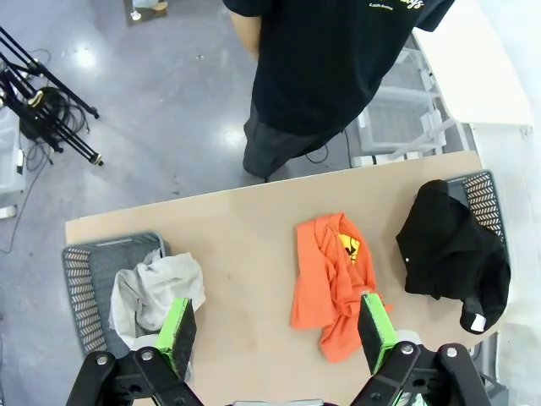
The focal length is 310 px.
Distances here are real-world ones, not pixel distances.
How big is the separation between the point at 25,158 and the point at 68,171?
36.1 centimetres

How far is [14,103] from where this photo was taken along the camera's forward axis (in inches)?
34.09

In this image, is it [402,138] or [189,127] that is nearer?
[189,127]

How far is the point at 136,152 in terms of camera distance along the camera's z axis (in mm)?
1526

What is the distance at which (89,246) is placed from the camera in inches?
21.08

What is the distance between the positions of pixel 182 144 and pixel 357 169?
1100mm

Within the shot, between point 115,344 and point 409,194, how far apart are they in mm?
817

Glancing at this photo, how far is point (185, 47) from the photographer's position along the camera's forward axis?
1669mm

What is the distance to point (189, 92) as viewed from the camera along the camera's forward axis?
63.91 inches

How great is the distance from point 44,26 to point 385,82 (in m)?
2.544

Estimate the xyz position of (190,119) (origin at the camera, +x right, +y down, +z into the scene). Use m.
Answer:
(-0.431, -0.465, 1.597)

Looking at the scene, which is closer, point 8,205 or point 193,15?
point 8,205

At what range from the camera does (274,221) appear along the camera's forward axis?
690 mm

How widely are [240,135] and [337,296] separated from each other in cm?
118.4

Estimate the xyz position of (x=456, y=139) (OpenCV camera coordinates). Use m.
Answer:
(1.336, -0.469, 1.874)

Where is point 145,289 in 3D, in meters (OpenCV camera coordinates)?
(-0.257, 0.177, 0.587)

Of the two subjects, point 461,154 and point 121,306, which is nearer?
point 121,306

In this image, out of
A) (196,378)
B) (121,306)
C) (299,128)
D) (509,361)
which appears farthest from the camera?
(509,361)

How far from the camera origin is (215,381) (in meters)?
0.611

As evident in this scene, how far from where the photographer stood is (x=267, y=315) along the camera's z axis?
2.142 ft

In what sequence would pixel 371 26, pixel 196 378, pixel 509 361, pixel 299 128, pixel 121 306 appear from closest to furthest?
pixel 371 26
pixel 121 306
pixel 196 378
pixel 299 128
pixel 509 361

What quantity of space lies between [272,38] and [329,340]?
2.187ft

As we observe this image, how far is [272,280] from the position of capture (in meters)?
0.667
